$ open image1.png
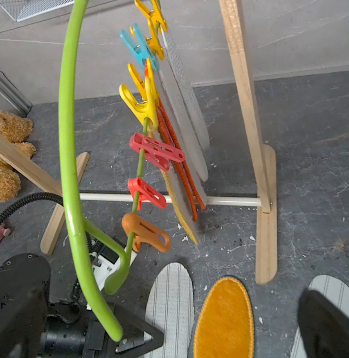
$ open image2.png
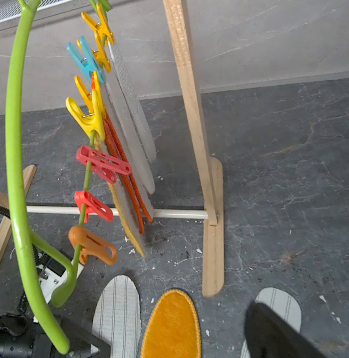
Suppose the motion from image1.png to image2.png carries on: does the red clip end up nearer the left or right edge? left
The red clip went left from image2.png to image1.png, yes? no
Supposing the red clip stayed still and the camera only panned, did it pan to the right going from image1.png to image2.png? yes
